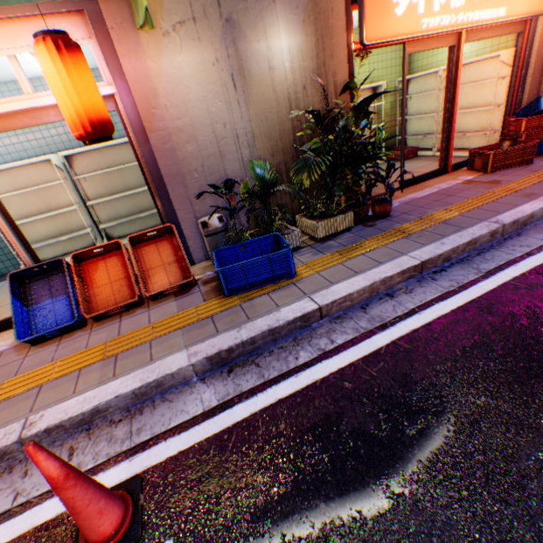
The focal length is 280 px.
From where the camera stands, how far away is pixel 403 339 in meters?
2.56

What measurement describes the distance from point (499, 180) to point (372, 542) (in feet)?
19.4

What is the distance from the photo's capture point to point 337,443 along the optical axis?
1885mm

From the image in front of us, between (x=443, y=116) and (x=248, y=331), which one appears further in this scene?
(x=443, y=116)

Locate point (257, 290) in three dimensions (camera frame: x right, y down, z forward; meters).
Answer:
(-0.17, 0.23, 3.38)

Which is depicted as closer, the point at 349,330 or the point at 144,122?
the point at 349,330

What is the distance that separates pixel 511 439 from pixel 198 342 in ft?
8.06

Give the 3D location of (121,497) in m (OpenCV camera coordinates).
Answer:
(-0.96, 1.43, 1.75)

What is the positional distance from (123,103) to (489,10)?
20.2 ft

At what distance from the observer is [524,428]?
1753 mm

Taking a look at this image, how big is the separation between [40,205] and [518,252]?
8.16 metres

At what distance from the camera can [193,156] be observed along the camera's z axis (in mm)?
3896

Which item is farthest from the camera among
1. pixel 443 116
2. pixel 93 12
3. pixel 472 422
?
pixel 443 116

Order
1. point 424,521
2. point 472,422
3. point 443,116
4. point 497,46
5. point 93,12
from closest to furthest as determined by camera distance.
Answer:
point 424,521 → point 472,422 → point 93,12 → point 443,116 → point 497,46

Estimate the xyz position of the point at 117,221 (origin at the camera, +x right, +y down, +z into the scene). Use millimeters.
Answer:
(-3410, -1102, 6180)

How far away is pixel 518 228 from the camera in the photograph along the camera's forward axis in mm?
3792

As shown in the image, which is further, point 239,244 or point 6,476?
point 239,244

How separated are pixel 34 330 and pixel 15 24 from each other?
10.8ft

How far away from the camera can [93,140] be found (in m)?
3.11

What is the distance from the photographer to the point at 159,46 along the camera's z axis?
3322mm

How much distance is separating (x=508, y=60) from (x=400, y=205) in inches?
165

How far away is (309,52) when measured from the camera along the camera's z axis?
13.1 ft

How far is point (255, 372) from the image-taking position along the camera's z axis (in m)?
2.55
